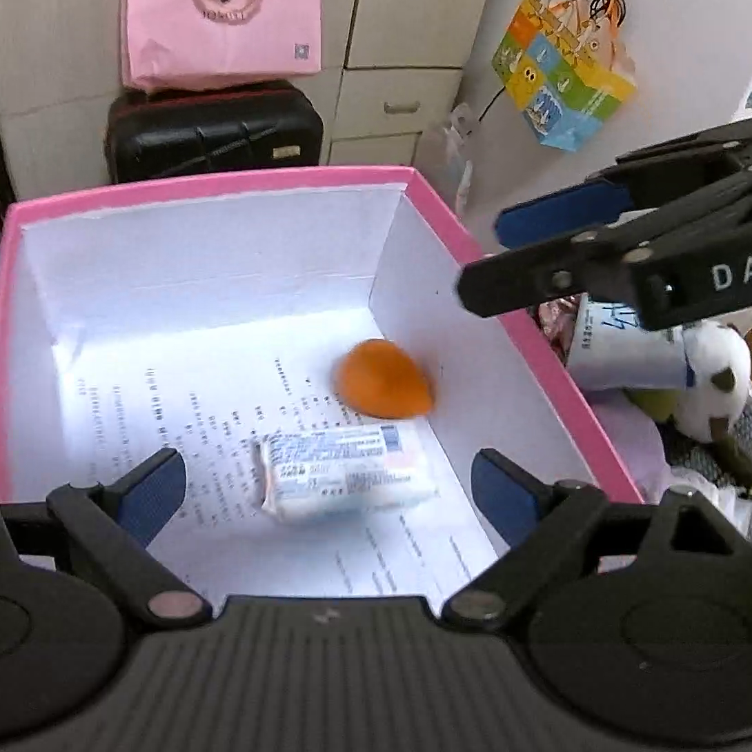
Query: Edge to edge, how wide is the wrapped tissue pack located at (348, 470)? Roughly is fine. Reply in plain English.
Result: Maybe 4 centimeters.
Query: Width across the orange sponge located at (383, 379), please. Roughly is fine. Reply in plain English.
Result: Best guess: 5 centimeters.
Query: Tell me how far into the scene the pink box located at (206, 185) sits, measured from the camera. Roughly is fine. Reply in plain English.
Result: Roughly 23 centimeters.
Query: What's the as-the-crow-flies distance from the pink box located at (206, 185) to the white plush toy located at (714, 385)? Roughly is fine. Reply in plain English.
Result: They're about 34 centimeters apart.
